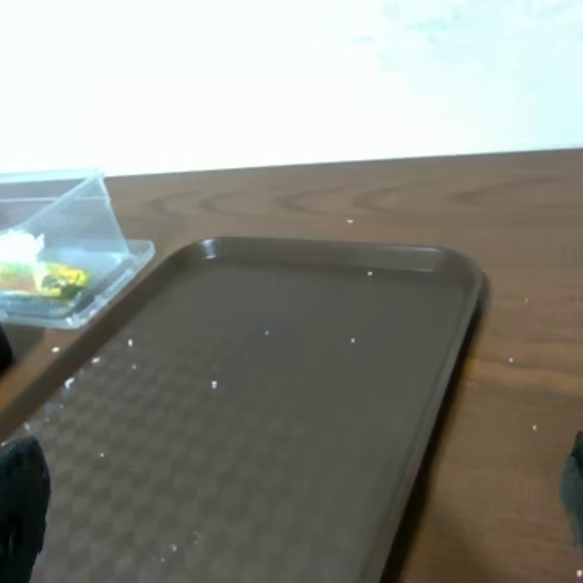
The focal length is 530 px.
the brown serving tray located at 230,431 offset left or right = Left: 4.3cm
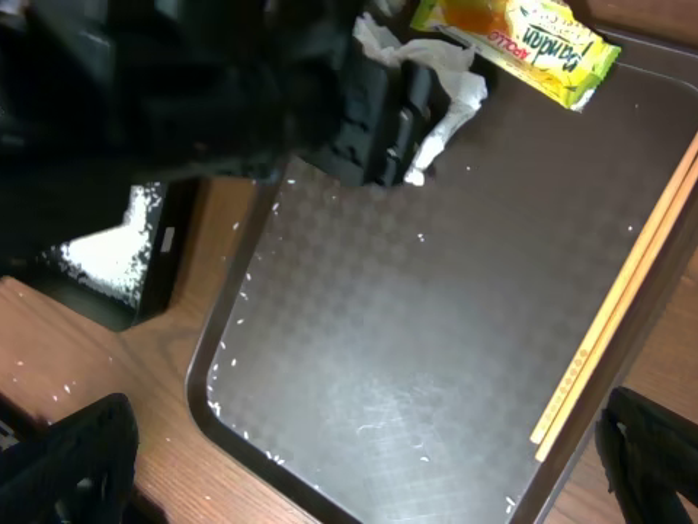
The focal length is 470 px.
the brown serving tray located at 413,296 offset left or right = Right: 3.9cm
